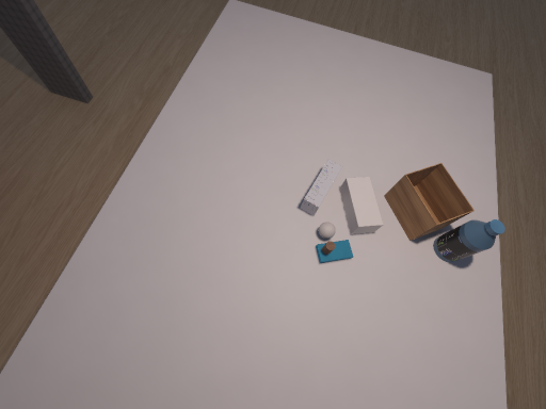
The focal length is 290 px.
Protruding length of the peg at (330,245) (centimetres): 3.4
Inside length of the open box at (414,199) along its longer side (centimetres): 12.6
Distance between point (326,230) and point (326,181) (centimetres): 12.1
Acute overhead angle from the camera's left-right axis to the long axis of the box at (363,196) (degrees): 83
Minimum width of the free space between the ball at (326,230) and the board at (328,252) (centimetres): 0.9
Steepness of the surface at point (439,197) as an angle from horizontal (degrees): 90
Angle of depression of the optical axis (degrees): 65
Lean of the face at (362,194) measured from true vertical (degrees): 90
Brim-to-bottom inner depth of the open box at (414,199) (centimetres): 11.0
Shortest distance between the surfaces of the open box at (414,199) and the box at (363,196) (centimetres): 5.3
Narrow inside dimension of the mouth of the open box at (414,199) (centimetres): 10.0
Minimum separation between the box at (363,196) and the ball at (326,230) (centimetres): 4.4
